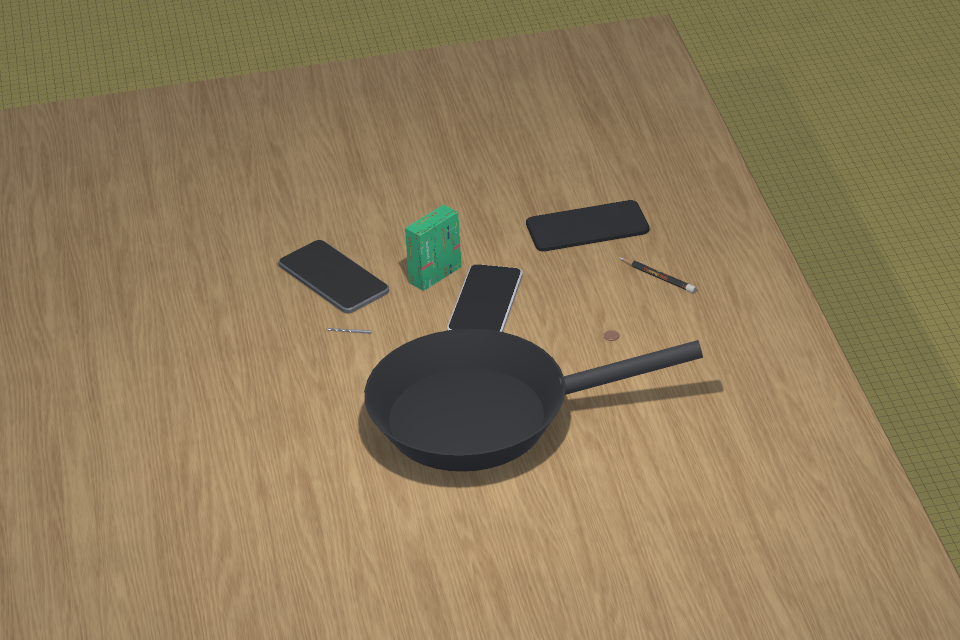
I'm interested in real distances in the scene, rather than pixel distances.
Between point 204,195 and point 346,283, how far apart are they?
0.303 metres

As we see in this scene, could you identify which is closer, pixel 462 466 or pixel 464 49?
pixel 462 466

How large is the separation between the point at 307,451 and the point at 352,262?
37.0 cm

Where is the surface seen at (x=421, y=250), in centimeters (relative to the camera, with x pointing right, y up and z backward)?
(-7.4, 8.8, -323.3)

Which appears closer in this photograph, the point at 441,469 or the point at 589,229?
the point at 441,469

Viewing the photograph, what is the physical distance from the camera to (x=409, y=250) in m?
3.250

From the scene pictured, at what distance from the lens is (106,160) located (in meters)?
3.548

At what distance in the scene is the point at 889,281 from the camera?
4446mm

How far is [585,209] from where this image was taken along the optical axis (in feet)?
11.110

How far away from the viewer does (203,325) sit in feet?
10.613

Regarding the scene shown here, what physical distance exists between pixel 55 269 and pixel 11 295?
0.074 m

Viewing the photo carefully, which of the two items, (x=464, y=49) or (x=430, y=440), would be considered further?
(x=464, y=49)

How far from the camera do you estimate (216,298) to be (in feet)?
10.759

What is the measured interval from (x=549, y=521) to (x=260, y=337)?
50.9 centimetres

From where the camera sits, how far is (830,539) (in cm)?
286.4

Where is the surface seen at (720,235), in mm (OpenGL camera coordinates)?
(314, 111, -3340)

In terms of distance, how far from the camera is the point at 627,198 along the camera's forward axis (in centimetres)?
341.7

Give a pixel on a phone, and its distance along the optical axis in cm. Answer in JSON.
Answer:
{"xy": [486, 298], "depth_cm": 323.9}

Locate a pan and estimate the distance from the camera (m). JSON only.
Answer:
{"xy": [482, 394], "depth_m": 3.092}
